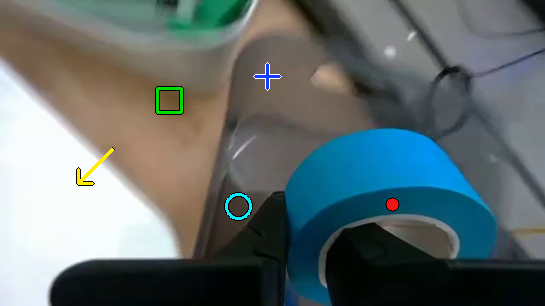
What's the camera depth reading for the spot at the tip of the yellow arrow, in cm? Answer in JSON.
{"answer_cm": 15.6}
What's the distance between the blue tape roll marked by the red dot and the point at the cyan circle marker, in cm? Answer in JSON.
{"answer_cm": 12.4}
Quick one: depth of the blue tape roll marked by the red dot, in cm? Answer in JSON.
{"answer_cm": 6.9}
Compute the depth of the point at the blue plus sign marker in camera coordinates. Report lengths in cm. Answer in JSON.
{"answer_cm": 19.8}
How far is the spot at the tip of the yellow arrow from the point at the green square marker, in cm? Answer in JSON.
{"answer_cm": 7.2}
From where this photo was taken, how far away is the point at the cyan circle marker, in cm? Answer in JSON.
{"answer_cm": 17.9}
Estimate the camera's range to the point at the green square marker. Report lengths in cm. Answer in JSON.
{"answer_cm": 18.1}
